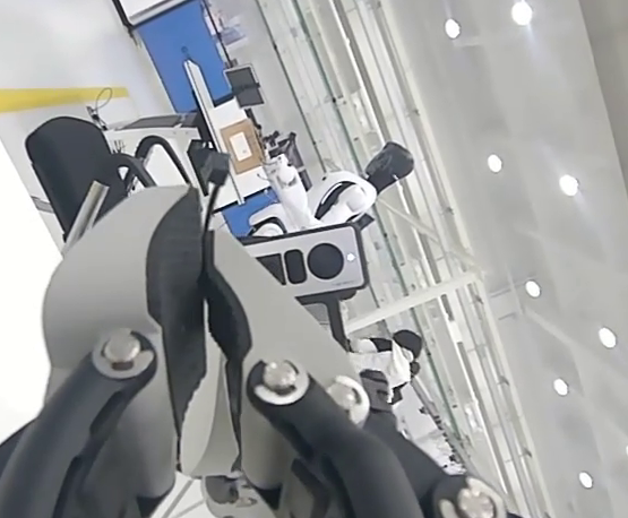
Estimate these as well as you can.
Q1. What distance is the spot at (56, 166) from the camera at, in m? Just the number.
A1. 0.99

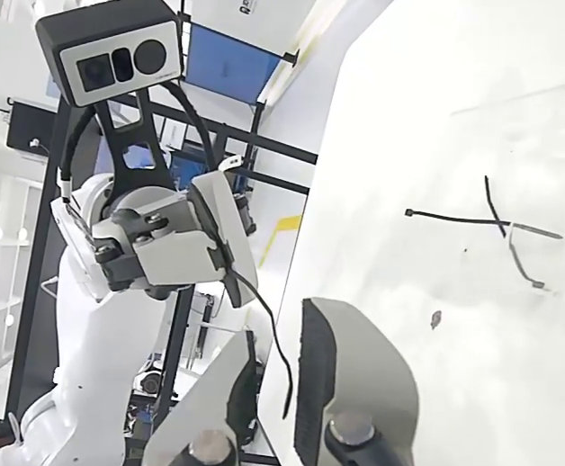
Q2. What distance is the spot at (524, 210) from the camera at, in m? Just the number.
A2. 0.27

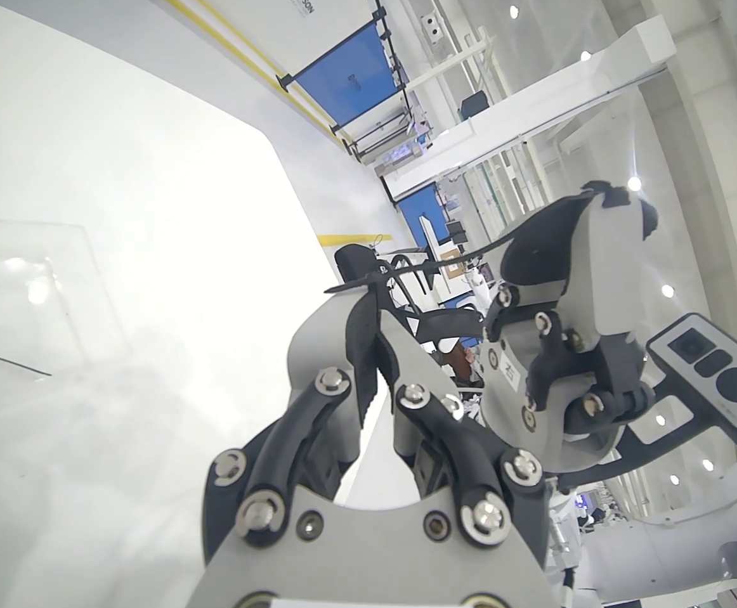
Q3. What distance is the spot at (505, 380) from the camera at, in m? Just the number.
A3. 0.16

